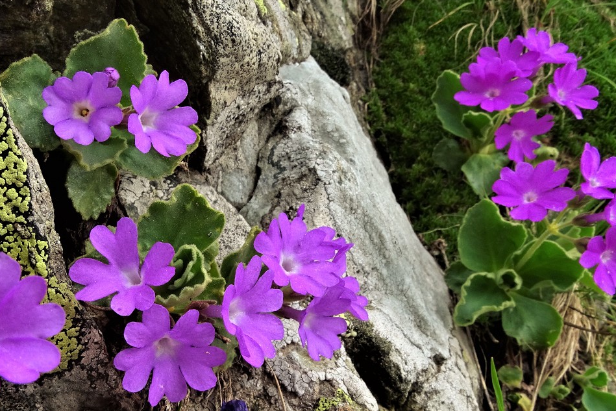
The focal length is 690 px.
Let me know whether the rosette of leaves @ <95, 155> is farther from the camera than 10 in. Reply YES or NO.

NO

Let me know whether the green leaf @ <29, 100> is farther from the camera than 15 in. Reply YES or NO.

NO

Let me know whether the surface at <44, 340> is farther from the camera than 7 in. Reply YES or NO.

NO

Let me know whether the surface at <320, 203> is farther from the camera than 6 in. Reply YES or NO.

YES

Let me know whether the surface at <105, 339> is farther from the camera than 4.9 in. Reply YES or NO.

YES

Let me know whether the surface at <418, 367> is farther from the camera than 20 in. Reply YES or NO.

NO

